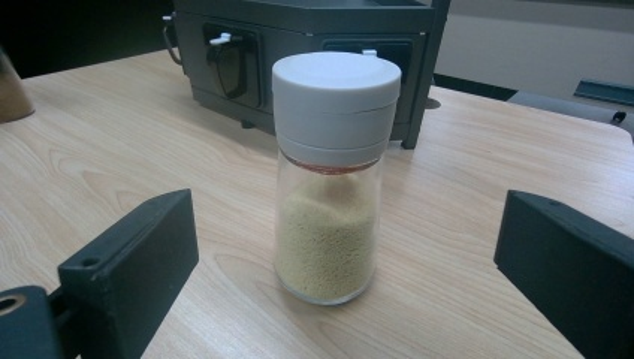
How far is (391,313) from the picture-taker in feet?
0.74

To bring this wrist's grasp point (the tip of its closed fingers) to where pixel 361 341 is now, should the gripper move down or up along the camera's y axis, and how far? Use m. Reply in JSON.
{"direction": "down", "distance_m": 0.097}

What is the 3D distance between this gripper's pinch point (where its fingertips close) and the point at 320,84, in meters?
0.06

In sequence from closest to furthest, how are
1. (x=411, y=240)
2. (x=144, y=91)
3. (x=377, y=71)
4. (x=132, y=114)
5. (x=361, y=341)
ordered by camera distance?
(x=377, y=71) → (x=361, y=341) → (x=411, y=240) → (x=132, y=114) → (x=144, y=91)

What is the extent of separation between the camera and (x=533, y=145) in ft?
1.44

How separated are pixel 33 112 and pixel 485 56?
1.68 metres

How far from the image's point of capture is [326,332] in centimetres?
21.2

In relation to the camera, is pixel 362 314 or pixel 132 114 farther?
pixel 132 114

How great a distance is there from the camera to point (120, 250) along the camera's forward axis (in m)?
0.06

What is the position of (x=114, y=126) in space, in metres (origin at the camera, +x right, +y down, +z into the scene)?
(-0.285, -0.075, 0.456)

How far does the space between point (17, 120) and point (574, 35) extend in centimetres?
177.1

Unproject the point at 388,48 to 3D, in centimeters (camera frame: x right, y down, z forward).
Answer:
(7.3, -13.4, 33.3)

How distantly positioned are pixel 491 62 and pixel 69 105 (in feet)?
5.38

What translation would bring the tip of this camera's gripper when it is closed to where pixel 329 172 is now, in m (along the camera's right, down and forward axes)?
(-0.002, -0.010, 0.059)

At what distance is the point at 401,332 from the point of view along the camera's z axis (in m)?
0.21

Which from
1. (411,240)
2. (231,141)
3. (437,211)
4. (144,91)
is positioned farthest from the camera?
(144,91)

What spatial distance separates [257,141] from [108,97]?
12.31 inches

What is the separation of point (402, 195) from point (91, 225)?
0.974 ft

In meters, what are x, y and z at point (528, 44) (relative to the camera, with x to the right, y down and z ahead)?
(0.926, -0.591, 1.408)

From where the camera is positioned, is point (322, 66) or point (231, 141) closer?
point (322, 66)

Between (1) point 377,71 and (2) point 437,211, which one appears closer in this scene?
(1) point 377,71

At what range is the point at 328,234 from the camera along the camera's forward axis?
192mm

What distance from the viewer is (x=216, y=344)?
20.3cm

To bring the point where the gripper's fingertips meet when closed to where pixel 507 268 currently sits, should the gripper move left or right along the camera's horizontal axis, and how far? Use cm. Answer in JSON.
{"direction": "right", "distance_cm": 4.7}

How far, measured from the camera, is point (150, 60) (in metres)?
0.76

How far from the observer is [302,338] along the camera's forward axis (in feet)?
0.68
